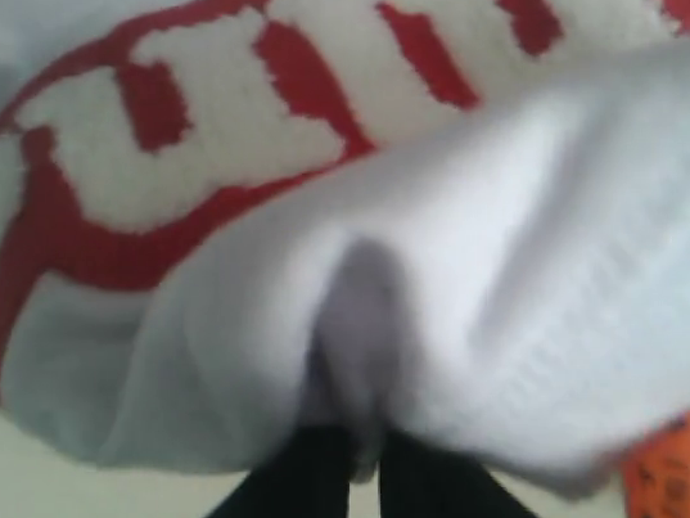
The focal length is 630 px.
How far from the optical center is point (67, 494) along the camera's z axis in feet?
0.705

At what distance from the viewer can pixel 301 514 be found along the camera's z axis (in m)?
0.072

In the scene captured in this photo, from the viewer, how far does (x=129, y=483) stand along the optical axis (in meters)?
0.205

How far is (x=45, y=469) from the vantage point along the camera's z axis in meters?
0.218

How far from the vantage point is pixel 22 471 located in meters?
0.222

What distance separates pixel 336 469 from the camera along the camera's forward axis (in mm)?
83

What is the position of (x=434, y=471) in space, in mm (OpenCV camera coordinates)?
(12, 27, 82)

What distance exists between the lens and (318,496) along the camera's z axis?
0.076 metres

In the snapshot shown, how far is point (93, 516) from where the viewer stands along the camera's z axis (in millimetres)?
212

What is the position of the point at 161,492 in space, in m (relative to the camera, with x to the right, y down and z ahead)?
(-0.056, 0.072, 0.200)

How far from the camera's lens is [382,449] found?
9.1 centimetres

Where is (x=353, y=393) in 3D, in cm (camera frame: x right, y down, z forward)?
(0.1, 2.0, 9.4)
